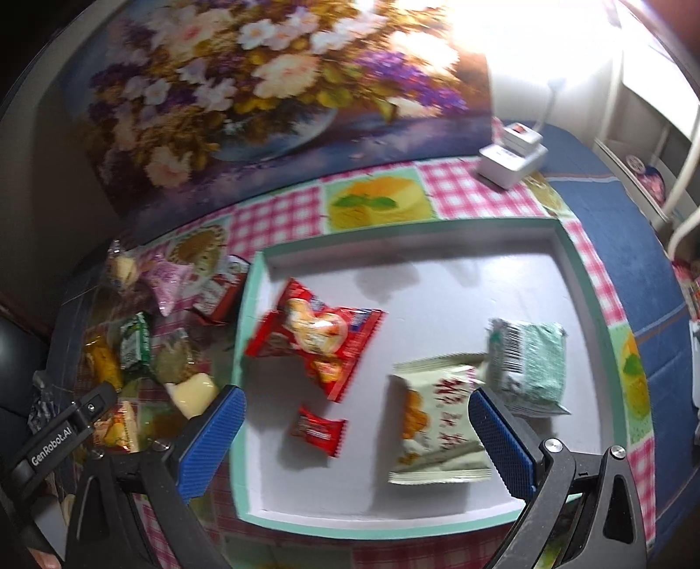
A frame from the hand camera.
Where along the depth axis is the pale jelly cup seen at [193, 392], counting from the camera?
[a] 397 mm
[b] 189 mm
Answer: b
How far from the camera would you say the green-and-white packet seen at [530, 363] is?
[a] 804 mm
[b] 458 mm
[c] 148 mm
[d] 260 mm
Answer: c
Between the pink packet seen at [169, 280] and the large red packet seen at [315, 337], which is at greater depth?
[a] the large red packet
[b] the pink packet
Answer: b
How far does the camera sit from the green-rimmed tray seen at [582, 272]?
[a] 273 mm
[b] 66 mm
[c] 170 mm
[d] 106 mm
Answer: c
